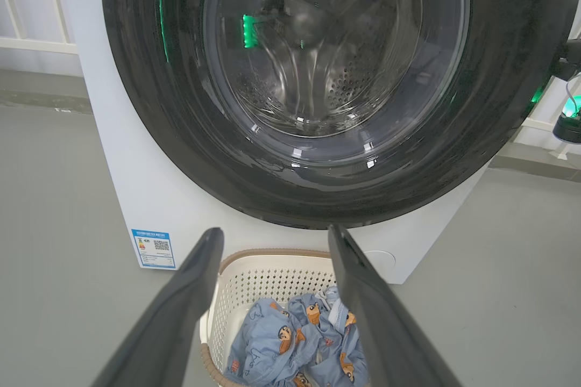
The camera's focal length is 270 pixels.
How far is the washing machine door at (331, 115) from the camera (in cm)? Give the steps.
Physical span ≈ 44.7 cm
Edges: (139, 115), (525, 115)
Span in pixels = 525 - 139 = 386 px
Distance from the camera = focal length · physical span / span in pixels = 270 · 44.7 / 386 = 31.3 cm
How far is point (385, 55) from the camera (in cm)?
33.4
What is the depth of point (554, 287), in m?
0.675
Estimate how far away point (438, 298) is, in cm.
59.4
